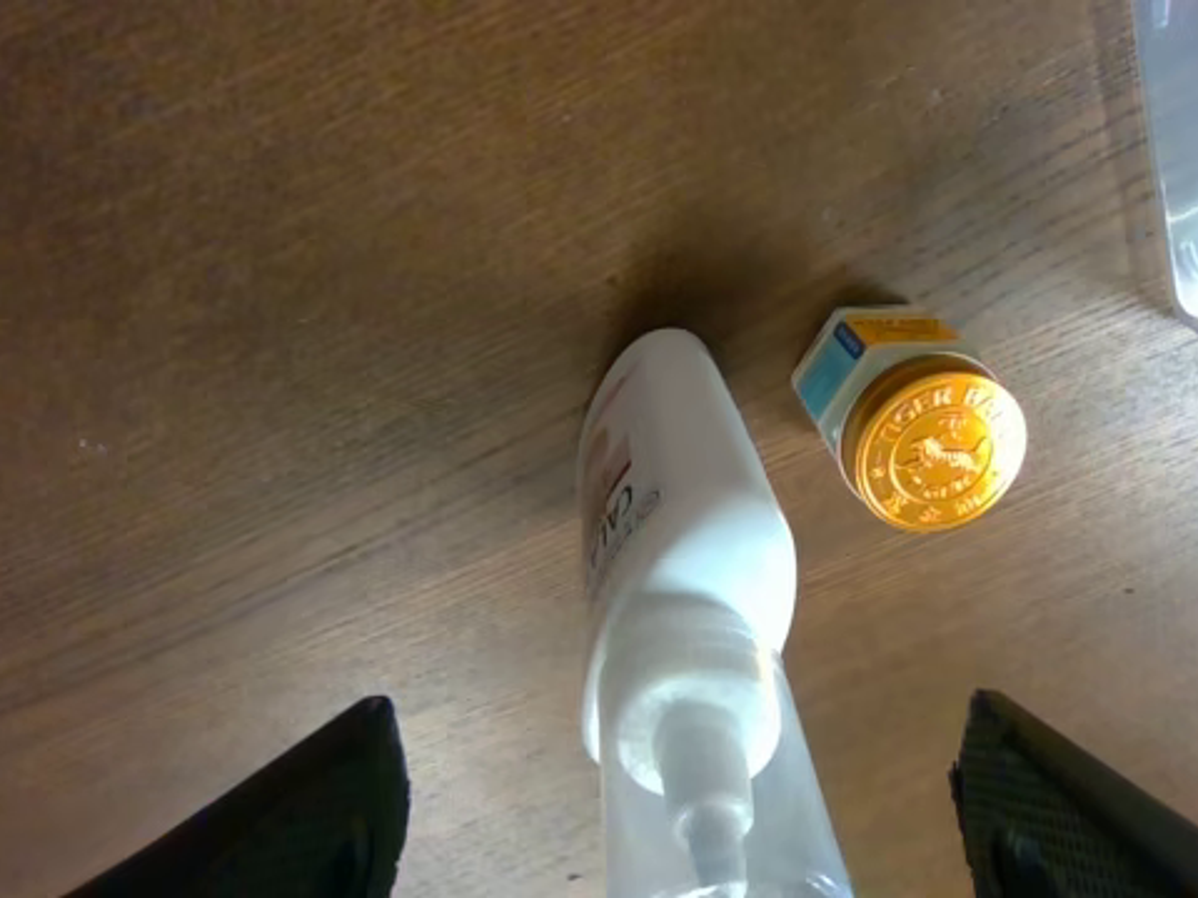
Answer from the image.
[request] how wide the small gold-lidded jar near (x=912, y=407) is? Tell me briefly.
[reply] It's about 0.037 m across.
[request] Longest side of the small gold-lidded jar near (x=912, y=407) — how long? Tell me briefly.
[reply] Looks like 0.059 m.
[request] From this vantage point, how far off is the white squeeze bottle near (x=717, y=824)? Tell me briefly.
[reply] The white squeeze bottle near (x=717, y=824) sits about 0.102 m away.
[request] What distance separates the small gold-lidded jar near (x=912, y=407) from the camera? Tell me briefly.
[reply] Its depth is about 0.169 m.
